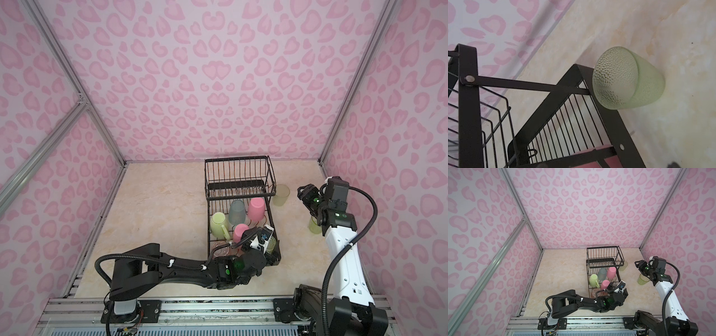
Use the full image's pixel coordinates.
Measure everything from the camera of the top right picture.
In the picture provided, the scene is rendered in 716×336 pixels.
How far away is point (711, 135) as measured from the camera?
0.835ft

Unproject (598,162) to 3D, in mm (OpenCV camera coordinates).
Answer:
(22, 89, 260)

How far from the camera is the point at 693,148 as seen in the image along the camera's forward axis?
10.64 inches

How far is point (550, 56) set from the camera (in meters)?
0.552

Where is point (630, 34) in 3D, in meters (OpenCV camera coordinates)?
(0.094, -0.088, 0.364)

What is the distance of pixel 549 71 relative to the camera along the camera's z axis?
550 mm

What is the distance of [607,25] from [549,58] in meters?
0.204

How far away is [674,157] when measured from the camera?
28.8 cm

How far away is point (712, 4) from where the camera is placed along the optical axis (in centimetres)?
26.2

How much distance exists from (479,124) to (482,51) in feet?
1.531

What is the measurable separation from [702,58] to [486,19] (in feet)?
1.638

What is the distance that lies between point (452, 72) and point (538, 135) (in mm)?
297

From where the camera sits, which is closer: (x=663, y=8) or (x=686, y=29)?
(x=686, y=29)

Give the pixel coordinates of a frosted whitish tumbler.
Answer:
(627, 79)

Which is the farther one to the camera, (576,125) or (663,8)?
(576,125)

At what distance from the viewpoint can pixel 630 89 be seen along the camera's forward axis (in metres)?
0.239

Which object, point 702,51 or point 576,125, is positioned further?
point 576,125

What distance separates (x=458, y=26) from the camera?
1.713 ft
